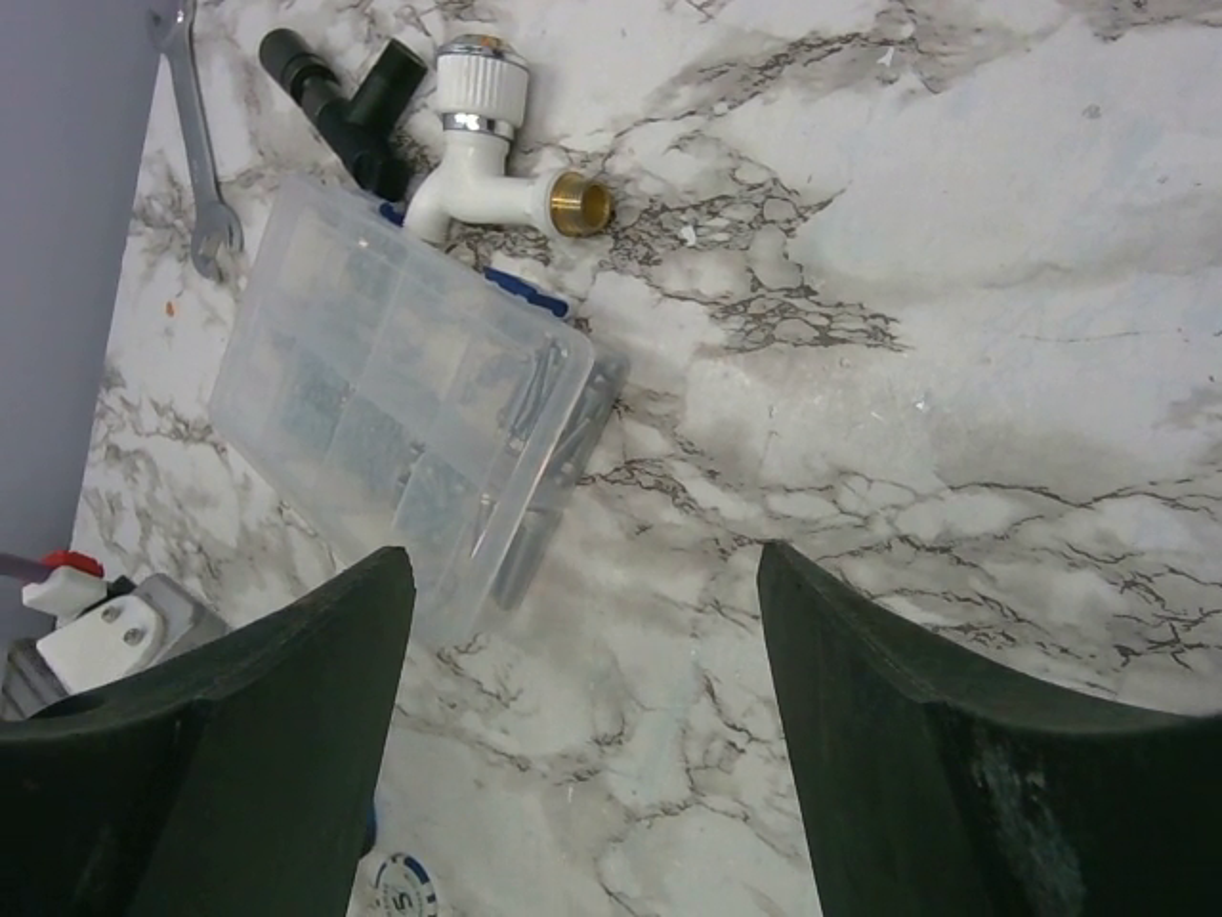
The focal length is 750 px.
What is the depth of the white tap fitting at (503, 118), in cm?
30.0
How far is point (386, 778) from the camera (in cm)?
36.4
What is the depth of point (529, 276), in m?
0.323
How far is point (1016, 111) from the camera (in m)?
0.221
